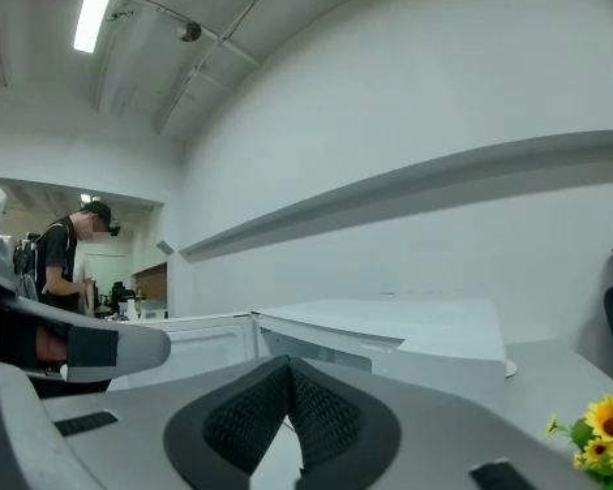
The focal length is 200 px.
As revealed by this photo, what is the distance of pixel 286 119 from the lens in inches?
46.18

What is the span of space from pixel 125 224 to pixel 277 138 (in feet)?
17.551

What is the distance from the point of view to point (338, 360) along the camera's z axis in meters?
0.552

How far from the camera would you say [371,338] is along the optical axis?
0.702 feet

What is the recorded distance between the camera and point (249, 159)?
1.376 meters

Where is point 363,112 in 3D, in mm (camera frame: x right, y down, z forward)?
(276, -638, 849)

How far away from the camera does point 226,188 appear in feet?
5.080

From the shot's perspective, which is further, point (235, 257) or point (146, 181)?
point (146, 181)

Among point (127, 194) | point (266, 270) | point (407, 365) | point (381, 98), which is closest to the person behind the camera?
point (407, 365)

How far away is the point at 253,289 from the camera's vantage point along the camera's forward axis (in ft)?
4.725

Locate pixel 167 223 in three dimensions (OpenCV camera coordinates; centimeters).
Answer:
(-179.8, -30.8, 222.4)

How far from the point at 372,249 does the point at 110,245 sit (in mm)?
6085

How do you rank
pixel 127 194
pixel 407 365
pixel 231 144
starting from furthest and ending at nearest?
pixel 127 194
pixel 231 144
pixel 407 365

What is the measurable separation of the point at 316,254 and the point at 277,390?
1037mm

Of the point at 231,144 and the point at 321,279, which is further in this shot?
the point at 231,144

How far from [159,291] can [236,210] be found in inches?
103.90

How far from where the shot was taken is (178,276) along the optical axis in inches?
85.83

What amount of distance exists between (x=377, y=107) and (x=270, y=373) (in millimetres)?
1069

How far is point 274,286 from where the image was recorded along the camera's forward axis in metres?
1.304

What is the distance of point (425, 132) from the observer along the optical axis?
0.677 m

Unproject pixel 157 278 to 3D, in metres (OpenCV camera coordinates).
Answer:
(-2.646, 0.555, 2.922)

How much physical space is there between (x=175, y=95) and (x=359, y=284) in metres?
2.812

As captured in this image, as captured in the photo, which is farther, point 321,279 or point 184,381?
point 321,279
